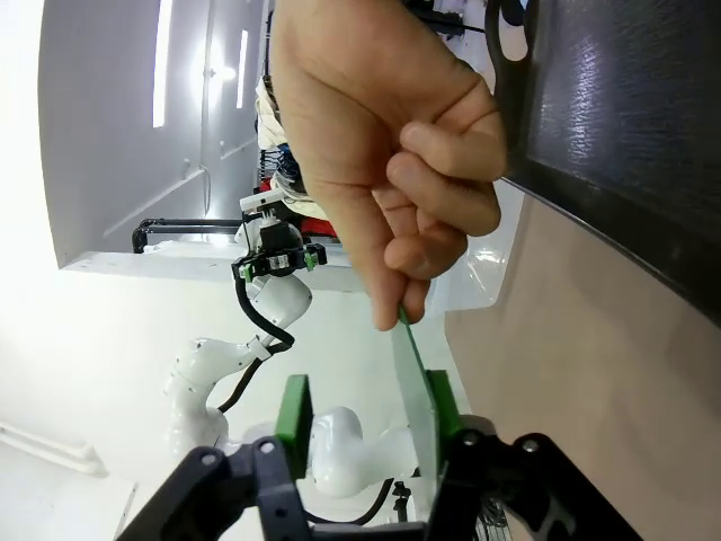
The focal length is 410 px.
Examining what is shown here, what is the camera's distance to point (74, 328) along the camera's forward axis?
6.225ft

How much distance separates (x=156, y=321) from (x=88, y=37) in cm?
164.4

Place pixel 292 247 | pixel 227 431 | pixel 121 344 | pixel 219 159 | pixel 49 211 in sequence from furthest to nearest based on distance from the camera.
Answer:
pixel 219 159
pixel 121 344
pixel 49 211
pixel 227 431
pixel 292 247

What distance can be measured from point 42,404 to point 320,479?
268.4 centimetres

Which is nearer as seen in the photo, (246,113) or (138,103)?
(138,103)

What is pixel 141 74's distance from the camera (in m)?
2.289

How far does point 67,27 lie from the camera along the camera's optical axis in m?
1.359

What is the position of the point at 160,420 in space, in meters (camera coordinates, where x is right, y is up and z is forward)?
(-1.257, -0.870, 2.213)

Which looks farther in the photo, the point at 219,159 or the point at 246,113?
the point at 246,113

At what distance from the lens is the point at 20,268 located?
1712 mm

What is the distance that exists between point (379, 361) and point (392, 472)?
1.219 meters

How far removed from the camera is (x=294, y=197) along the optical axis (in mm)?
1784

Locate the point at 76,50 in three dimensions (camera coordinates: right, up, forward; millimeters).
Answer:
(-1514, 1223, 1503)

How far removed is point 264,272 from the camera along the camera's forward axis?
639 mm

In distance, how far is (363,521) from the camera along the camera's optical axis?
839 mm

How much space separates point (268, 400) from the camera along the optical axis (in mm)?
2119

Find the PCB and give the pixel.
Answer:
(408,365)

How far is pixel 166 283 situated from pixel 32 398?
171.8 centimetres
